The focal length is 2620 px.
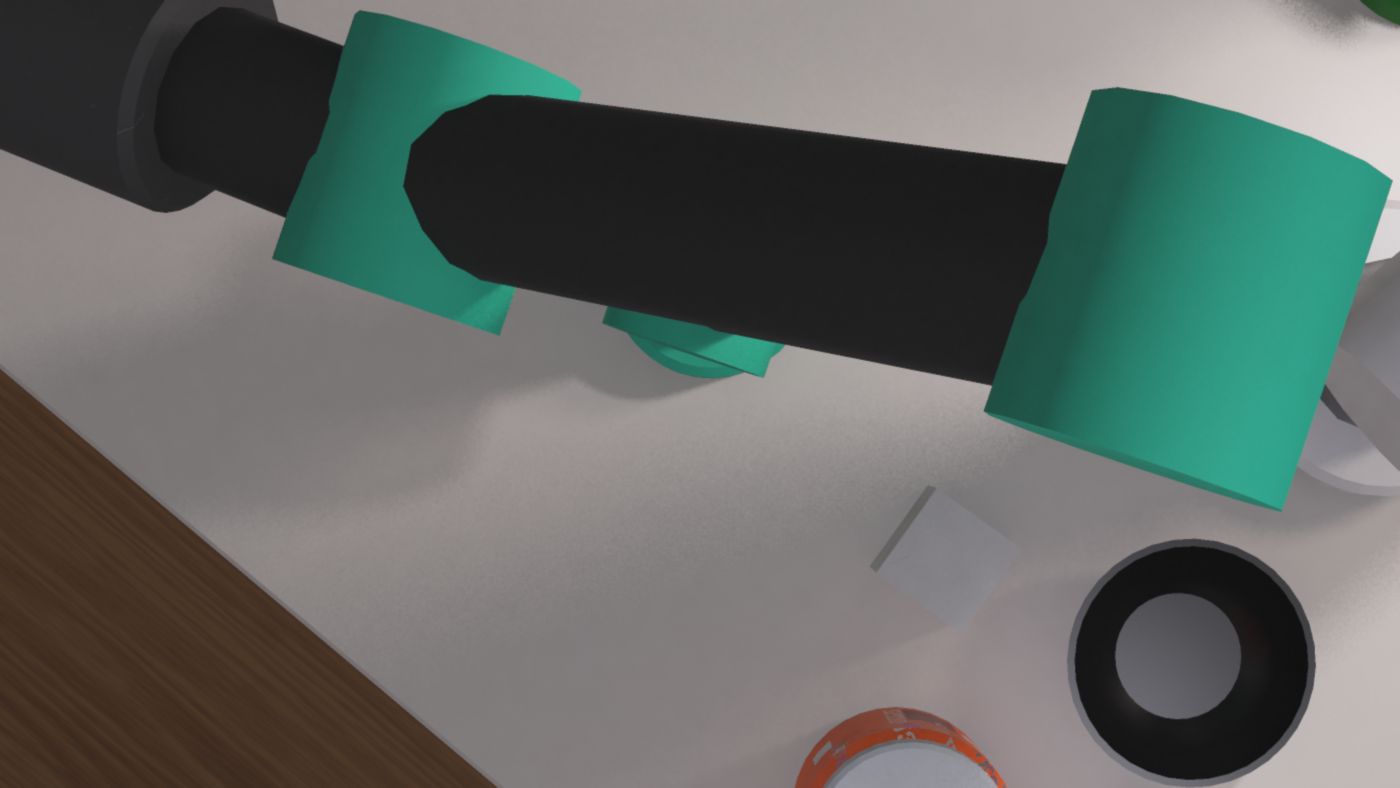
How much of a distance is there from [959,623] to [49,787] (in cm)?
104.2

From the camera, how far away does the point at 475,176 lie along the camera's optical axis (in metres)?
0.64

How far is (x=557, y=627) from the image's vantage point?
108.6 centimetres

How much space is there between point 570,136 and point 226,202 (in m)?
0.49

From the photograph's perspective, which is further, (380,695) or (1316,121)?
(380,695)

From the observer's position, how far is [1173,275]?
1.620ft

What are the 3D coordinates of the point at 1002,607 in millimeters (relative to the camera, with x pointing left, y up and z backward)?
(-126, -89, -1086)

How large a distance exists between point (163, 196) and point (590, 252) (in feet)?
0.51

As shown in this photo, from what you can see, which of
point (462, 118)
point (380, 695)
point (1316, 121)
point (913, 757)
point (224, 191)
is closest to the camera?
point (462, 118)

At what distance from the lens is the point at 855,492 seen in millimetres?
1086

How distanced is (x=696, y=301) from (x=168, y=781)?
1.39 meters

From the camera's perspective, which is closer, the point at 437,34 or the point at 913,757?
the point at 437,34

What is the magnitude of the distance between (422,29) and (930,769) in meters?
0.44

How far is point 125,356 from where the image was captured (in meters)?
1.09

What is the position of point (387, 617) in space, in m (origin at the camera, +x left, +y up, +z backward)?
(0.130, -0.093, -1.086)

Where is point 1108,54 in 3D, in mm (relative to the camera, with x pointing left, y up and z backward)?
(-170, 141, -1087)

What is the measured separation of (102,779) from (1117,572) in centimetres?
105.3

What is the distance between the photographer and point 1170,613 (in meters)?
1.08

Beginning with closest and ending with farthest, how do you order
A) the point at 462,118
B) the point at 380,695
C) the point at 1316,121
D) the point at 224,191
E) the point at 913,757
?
1. the point at 462,118
2. the point at 224,191
3. the point at 913,757
4. the point at 1316,121
5. the point at 380,695

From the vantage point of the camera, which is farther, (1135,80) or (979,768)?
(1135,80)

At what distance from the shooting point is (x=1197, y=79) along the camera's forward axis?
108.7cm

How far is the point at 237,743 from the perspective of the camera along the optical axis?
6.209ft

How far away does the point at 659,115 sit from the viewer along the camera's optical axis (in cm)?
61.9
